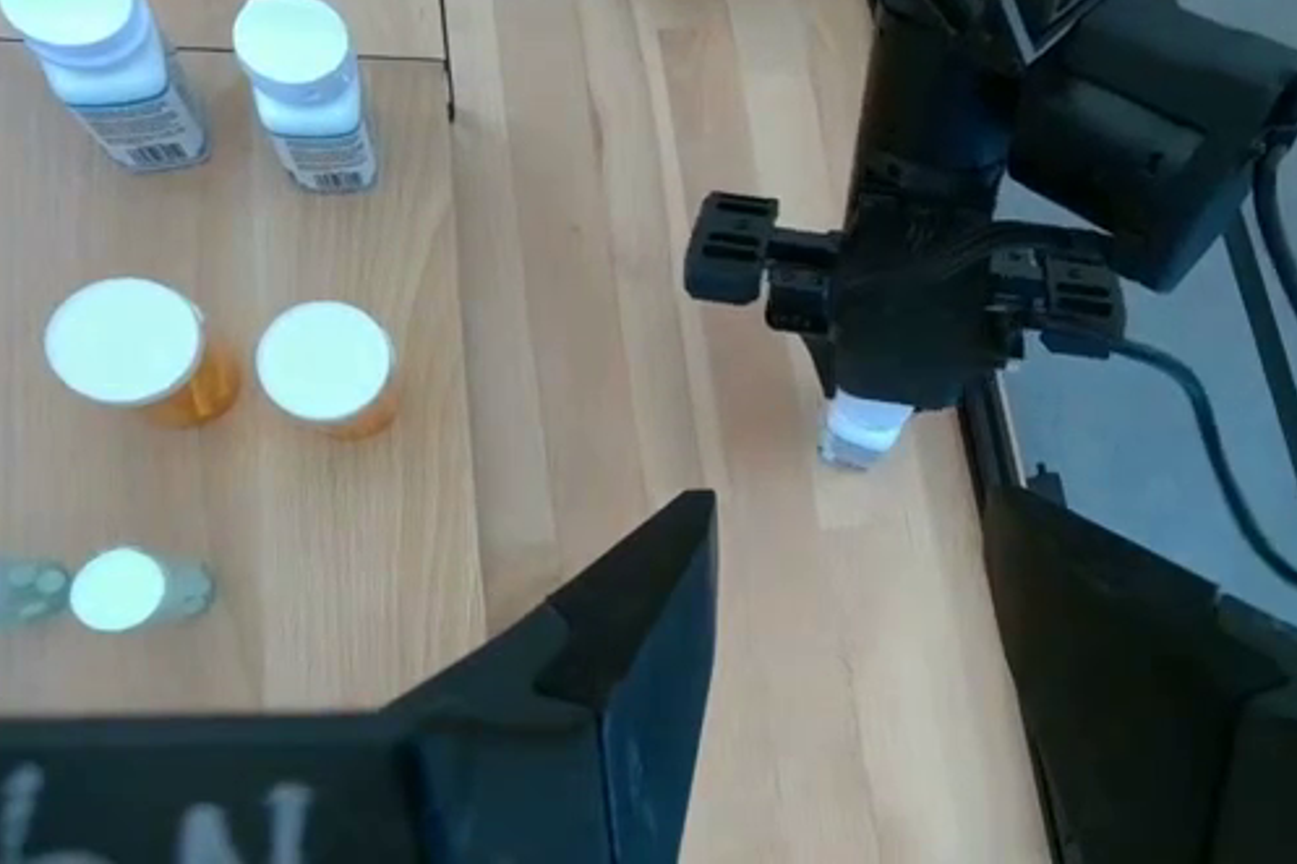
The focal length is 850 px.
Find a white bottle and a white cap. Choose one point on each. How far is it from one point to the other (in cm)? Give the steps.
White bottle: pixel (76, 6), depth ≈ 29.3 cm
White cap: pixel (123, 332), depth ≈ 29.1 cm
Difference across the image ≈ 11.6 cm
Depth difference = 29.3 - 29.1 = 0.2 cm
Straight-line distance = sqrt(difference across the image^2 + depth difference^2) = sqrt(11.6^2 + 0.2^2) = 11.6 cm
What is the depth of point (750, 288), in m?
0.344
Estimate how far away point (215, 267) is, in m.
0.364
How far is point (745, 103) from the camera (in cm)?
51.4
